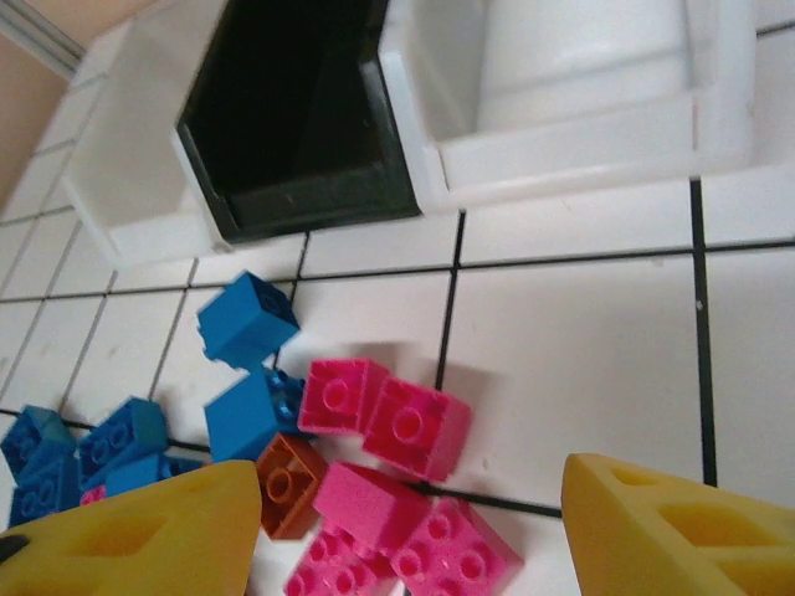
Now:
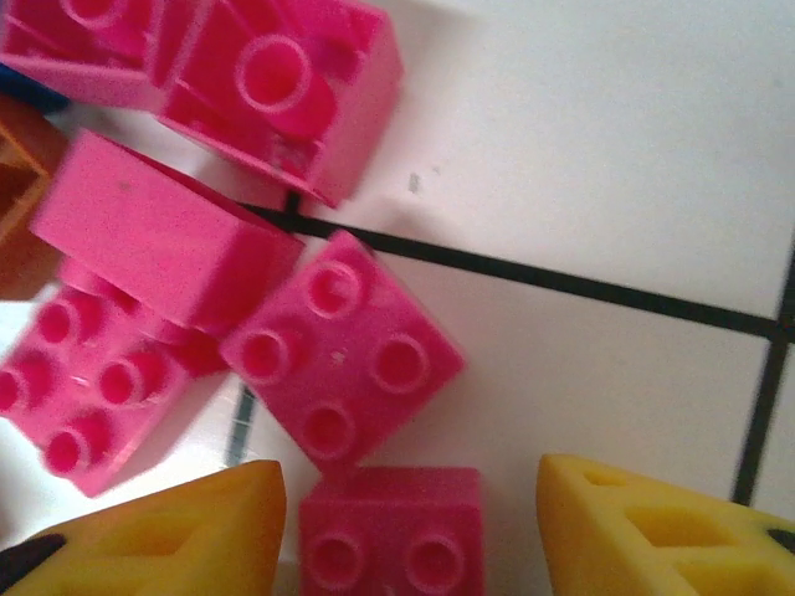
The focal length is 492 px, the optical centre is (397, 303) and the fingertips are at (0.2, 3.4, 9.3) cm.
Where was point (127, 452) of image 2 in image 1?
out of view
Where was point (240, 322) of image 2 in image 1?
[399, 548]
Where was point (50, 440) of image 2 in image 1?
out of view
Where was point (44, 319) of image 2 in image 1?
[312, 550]
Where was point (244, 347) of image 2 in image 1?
[400, 561]
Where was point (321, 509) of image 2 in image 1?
out of view
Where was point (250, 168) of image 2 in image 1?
[400, 469]
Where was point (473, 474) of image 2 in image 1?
out of view
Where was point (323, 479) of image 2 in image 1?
out of view
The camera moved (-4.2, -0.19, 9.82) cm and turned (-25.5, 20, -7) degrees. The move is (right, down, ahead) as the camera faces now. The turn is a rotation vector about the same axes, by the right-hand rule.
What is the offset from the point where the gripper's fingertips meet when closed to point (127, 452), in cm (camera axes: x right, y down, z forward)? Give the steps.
In image 1: out of view, so can't triangulate
Estimated depth: about 8.9 cm
Right of the camera = (x - centre x) * depth / focal length = (127 - 397) * 8.9 / 492 = -4.9 cm
Down from the camera = (y - centre y) * depth / focal length = (452 - 303) * 8.9 / 492 = 2.7 cm
Offset = (right, down, depth) - fingertips = (-4.9, 2.7, 8.9) - (0.2, 3.4, 9.3) = (-5.1, -0.7, -0.4) cm
Between the fingers? no
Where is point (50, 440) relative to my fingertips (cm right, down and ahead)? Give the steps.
In image 1: out of view, so can't triangulate
Estimated depth: about 8.8 cm
Right of the camera = (x - centre x) * depth / focal length = (50 - 397) * 8.8 / 492 = -6.2 cm
Down from the camera = (y - centre y) * depth / focal length = (440 - 303) * 8.8 / 492 = 2.5 cm
Offset = (right, down, depth) - fingertips = (-6.2, 2.5, 8.8) - (0.2, 3.4, 9.3) = (-6.4, -0.9, -0.5) cm
Between the fingers? no
